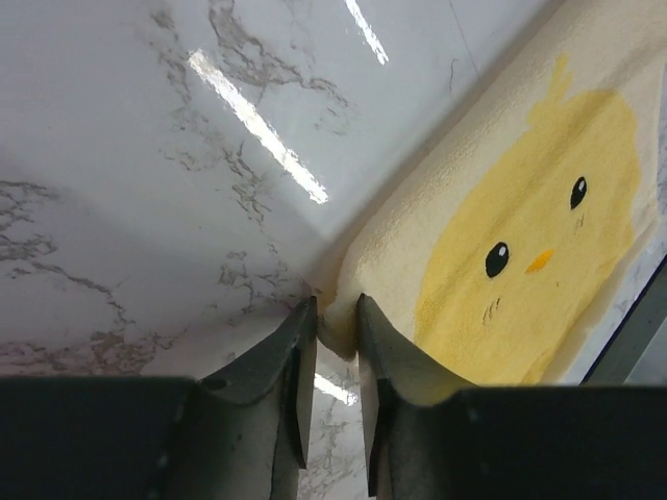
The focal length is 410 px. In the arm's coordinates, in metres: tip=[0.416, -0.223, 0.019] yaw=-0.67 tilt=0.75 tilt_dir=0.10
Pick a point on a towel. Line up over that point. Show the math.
Towel: at (485, 257)
Going straight down, the gripper lands at: (335, 302)
Offset right in the image ≈ 0.089 m
Offset up in the image ≈ -0.004 m
Image right, in the arm's axes = (cos(yaw), sin(yaw)) = (cos(-0.67), sin(-0.67)) = (0.784, -0.621)
Image up, in the arm's axes = (-sin(yaw), cos(yaw)) = (0.621, 0.784)
Move = offset right * image right + offset up * image up = 0.089 * (0.784, -0.621) + (-0.004) * (0.621, 0.784) = (0.067, -0.058) m
Goal = tip + move = (0.416, -0.223) + (0.067, -0.058) = (0.483, -0.281) m
Length of the move = sqrt(0.067^2 + (-0.058)^2) = 0.089 m
Lined up before the move (within 0.02 m)? 0.089 >= 0.02, so no
